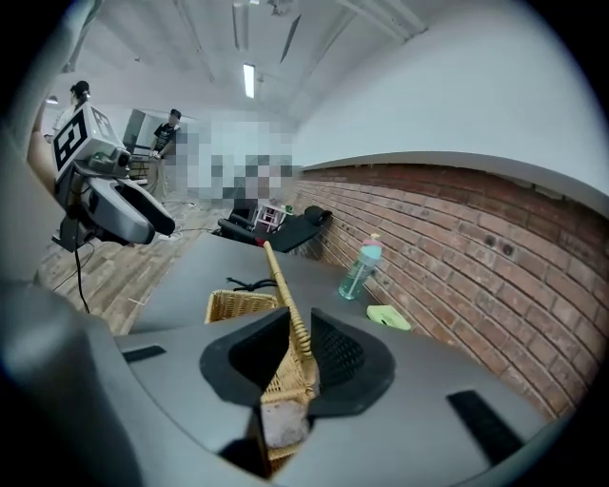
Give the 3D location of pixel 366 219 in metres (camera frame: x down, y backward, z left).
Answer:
(-0.127, -0.844, -0.392)

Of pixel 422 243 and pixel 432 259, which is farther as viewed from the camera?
pixel 422 243

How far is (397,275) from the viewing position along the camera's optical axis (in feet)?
1.905

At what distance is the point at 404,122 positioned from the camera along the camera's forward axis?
1.726ft

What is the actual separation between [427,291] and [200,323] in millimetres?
724

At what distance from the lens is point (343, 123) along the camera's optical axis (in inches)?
45.54

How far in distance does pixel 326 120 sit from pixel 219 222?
1.889 metres

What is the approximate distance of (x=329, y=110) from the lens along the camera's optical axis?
1.621 meters

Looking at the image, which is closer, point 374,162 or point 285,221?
point 374,162

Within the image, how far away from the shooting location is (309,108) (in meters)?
2.795

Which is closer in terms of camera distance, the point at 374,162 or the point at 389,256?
the point at 389,256

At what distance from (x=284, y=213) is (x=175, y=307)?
2.017 m

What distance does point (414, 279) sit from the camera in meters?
0.505

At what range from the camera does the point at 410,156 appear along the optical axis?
52.6 centimetres

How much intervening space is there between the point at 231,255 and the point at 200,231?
2.117 m

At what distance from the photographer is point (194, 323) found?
8.89 inches

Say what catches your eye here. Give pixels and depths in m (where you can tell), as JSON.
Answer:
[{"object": "bottle", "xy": [359, 270], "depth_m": 0.527}, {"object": "open box", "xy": [233, 305], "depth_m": 0.251}, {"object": "black looped cord", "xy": [250, 286]}, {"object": "lid", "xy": [286, 296], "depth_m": 0.132}, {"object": "rough brick wall", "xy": [477, 229]}]

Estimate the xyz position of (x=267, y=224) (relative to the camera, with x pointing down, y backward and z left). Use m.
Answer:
(-0.244, -2.180, 0.548)
